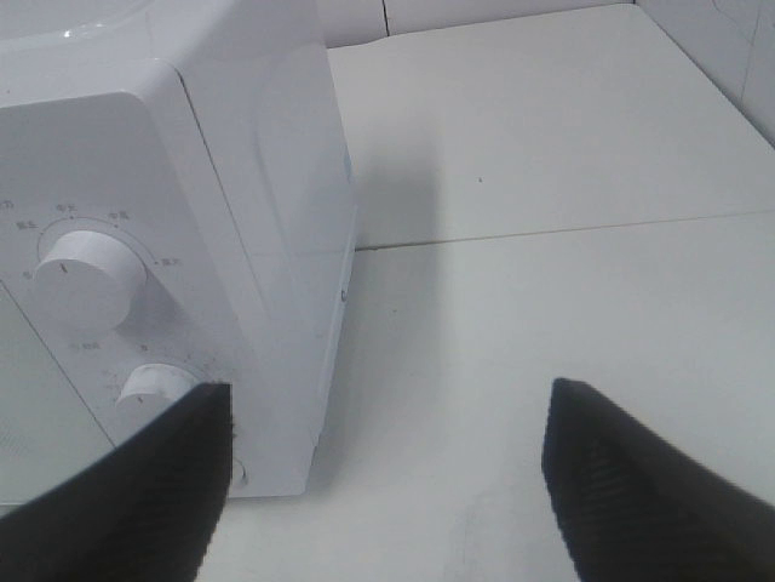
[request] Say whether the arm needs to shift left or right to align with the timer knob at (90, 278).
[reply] Left.
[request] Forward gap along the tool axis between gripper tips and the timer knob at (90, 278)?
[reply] 11.1 cm.
